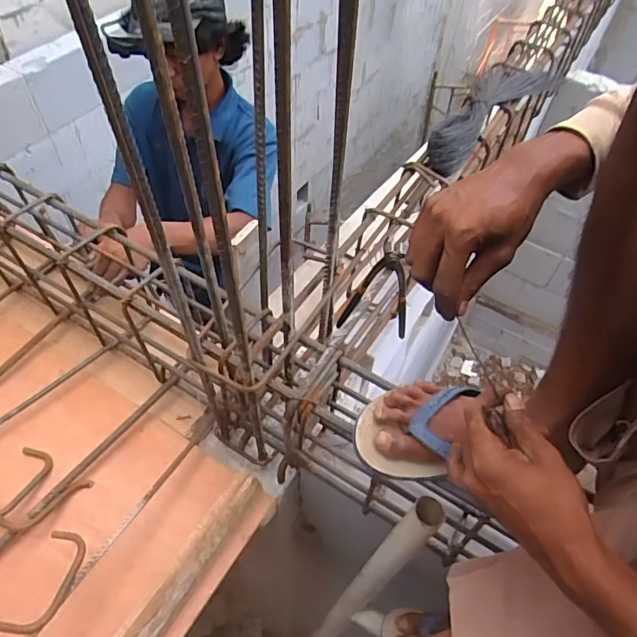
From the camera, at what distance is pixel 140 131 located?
1096mm

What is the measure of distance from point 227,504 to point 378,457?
10.77 inches

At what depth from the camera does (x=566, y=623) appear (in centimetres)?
41.7

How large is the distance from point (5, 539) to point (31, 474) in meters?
0.10

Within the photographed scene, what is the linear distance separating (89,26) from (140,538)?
2.161 feet

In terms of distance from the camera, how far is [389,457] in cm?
55.3

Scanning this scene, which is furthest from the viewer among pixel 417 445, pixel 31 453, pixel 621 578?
pixel 31 453

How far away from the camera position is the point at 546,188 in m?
0.41

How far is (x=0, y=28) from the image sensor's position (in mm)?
1429

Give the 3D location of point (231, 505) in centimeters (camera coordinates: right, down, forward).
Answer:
(-12.5, 26.7, 70.7)

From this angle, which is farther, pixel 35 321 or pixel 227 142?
pixel 227 142

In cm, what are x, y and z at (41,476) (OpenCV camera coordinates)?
(-42.6, 24.2, 75.9)

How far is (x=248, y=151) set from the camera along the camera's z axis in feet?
3.55

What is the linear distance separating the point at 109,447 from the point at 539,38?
1488mm

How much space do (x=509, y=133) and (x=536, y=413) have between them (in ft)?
2.90

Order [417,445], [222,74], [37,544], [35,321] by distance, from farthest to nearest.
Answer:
[222,74], [35,321], [37,544], [417,445]

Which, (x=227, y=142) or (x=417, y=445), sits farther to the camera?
(x=227, y=142)

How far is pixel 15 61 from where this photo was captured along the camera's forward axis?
55.72 inches

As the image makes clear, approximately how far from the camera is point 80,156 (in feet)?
5.66

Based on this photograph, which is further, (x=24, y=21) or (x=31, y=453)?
(x=24, y=21)

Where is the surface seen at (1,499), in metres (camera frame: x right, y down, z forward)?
(-0.474, 0.271, 0.741)

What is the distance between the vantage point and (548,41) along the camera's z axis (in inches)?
54.56

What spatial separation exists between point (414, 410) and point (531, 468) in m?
0.19
